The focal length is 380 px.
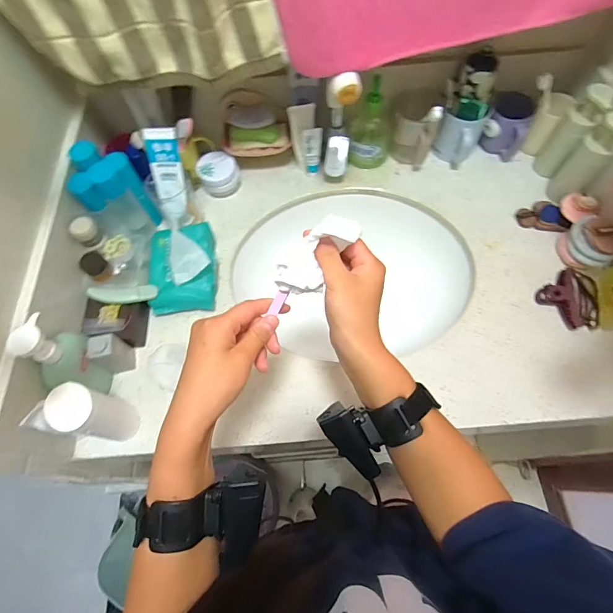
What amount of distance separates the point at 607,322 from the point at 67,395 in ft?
2.56

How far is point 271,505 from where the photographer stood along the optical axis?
1.01 m

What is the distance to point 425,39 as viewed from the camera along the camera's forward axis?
0.49 m

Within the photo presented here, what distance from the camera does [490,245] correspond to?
0.67 metres

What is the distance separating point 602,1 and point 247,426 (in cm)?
72.0

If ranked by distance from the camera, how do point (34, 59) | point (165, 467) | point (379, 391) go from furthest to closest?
point (34, 59)
point (379, 391)
point (165, 467)

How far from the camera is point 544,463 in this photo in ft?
3.71

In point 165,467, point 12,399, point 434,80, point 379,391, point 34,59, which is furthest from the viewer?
point 434,80

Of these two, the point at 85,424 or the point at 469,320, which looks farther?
the point at 469,320

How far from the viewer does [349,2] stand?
42.8cm

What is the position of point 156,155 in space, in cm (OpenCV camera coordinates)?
(-24.3, -24.5, 60.8)

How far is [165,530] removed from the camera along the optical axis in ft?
0.91

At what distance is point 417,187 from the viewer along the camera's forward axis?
73.3 centimetres

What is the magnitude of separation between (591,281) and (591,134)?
23.6 cm

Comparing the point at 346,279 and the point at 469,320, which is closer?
the point at 346,279

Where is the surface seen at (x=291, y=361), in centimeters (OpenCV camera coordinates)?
(-2.4, 8.7, 58.9)

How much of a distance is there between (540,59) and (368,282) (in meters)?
0.65

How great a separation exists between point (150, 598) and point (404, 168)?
75.1 cm

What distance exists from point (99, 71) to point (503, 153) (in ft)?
2.33

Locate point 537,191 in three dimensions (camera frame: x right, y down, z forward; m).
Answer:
(0.442, -0.219, 0.717)

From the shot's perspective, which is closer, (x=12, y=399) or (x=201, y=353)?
(x=201, y=353)

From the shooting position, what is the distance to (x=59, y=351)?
489 mm

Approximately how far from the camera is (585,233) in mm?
606
